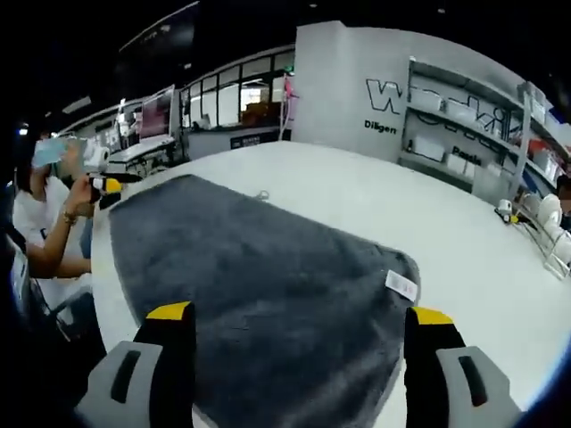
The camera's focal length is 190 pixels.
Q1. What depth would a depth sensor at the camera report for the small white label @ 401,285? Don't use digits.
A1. Twenty-two centimetres

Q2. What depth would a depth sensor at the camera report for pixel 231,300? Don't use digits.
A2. Nineteen centimetres

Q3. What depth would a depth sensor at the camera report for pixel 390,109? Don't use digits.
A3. Two hundred three centimetres

